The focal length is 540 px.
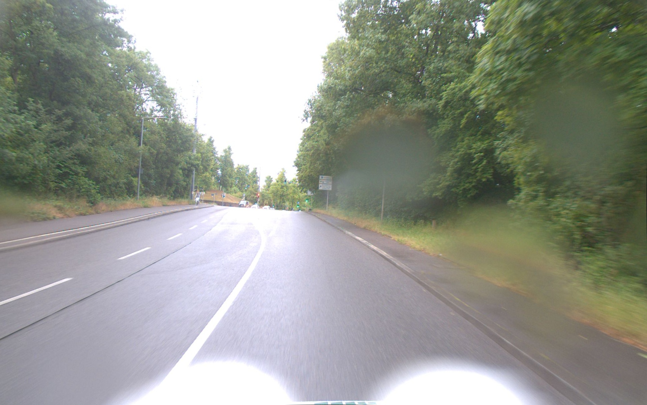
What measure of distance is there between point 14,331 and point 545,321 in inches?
243

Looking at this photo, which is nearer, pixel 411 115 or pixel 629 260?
pixel 629 260

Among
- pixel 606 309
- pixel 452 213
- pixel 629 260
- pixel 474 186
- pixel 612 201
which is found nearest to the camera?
pixel 606 309

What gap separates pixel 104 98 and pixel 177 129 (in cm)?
2242

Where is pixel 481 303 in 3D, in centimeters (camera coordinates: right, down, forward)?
(215, 140, 766)

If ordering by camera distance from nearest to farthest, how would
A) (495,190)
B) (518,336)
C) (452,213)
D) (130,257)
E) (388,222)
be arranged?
(518,336) → (130,257) → (495,190) → (452,213) → (388,222)

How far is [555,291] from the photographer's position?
26.4 feet

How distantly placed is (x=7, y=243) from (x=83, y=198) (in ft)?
54.6

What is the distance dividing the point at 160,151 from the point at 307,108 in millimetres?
33195

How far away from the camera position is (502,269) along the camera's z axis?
10.3 m

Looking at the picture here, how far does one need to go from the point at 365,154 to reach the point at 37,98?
18.5m

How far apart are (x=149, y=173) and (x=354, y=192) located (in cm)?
2462

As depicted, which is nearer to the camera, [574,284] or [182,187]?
[574,284]

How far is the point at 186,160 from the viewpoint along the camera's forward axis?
77245 mm

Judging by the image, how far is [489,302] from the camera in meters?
7.74

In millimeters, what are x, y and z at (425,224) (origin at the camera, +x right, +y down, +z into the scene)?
(4620, 1155, 26090)

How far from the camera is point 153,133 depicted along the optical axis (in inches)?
2216

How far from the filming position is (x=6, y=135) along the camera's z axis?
69.4 feet

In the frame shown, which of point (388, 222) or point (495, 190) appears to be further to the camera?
point (388, 222)

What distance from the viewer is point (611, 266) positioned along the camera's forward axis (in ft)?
28.2

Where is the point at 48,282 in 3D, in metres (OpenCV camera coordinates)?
(-4.92, 1.39, 9.55)

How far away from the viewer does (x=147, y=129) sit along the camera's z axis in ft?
186

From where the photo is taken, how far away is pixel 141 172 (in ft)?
165
